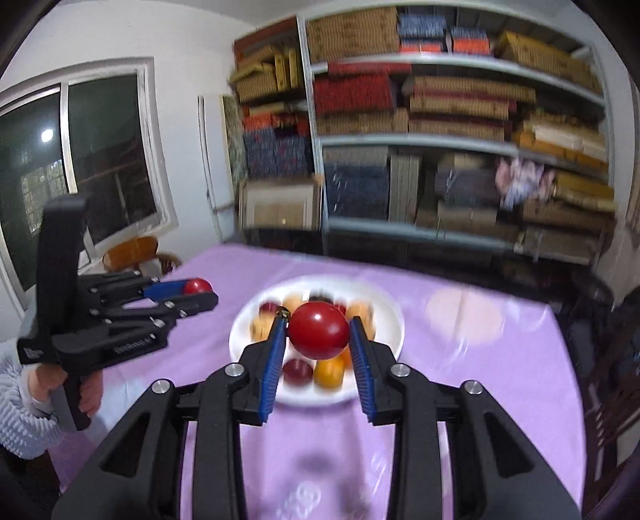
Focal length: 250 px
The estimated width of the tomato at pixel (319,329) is 3 centimetres.
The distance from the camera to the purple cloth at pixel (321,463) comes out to 20 centimetres.
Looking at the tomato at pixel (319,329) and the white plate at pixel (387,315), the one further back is the white plate.
